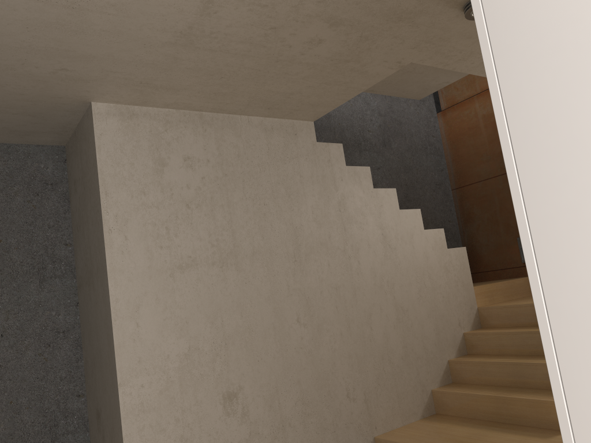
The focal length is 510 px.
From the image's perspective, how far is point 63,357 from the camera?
3327mm

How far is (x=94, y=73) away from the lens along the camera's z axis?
2620 mm

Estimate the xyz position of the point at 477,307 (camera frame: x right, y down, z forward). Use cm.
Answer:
(160, 75, 450)

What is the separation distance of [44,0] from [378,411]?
319 cm

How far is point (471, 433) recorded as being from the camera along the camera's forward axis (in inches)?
132

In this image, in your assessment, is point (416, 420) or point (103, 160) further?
point (416, 420)

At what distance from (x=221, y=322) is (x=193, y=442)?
0.68 metres

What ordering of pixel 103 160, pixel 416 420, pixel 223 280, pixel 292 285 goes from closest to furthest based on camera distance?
pixel 103 160
pixel 223 280
pixel 292 285
pixel 416 420

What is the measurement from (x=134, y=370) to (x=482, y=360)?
260 cm

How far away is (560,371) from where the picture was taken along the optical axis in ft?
2.82

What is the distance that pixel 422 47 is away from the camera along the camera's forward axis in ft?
9.43

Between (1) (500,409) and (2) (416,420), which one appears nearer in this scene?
(1) (500,409)

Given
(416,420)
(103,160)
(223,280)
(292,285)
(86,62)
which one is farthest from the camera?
(416,420)

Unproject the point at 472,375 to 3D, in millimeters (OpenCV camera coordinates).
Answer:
(1376, 1197, 3968)

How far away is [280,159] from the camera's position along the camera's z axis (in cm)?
362

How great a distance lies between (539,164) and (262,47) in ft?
6.53

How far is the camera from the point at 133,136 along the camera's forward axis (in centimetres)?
305

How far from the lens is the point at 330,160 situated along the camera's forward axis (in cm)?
388

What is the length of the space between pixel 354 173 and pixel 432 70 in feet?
3.32

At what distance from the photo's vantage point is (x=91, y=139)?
2.98 metres

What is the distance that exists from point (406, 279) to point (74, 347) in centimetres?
248

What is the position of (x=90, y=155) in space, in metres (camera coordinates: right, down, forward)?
(-1.21, -0.39, 3.02)
